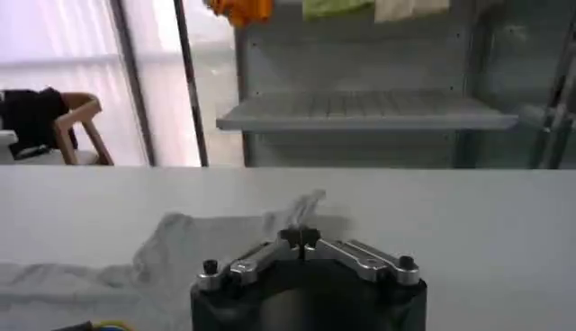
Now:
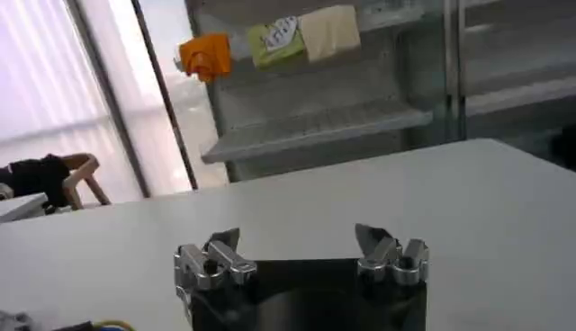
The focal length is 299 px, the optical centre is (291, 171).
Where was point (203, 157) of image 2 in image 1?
[219, 121]
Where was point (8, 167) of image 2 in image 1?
[2, 95]
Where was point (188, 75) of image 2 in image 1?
[216, 14]
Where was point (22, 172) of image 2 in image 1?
[13, 101]
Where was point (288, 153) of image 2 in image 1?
[317, 134]
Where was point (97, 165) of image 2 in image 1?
[99, 108]
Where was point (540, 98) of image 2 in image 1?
out of view
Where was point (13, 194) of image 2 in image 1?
[2, 126]
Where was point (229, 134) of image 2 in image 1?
[253, 99]
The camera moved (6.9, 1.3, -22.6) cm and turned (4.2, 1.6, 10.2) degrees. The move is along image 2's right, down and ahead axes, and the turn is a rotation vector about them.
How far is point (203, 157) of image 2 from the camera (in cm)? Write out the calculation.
Same point in image 1: (219, 121)
Lens distortion: small
Without the rotation = (219, 121) rotated by (-4.2, -1.6, -10.2) degrees = (205, 157)
Shift in x = 205 − 203 = 2 px, too small to triangulate
Depth ≈ 120.3 cm
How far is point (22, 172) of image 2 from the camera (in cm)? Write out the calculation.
Same point in image 1: (13, 101)
Lens distortion: small
Without the rotation = (13, 101) rotated by (-4.2, -1.6, -10.2) degrees = (-7, 174)
Shift in x = -7 − 22 = -29 px
Pixels from centre = -7 − 291 = -298 px
Depth = (focal length × move right − pixels from centre × move ahead) ÷ shift = (299 × 6.9 − (-298) × (-22.6)) ÷ (-29) = (2063.1 − 6734.8) ÷ (-29) = -4671.7 ÷ (-29) = 161.1 cm
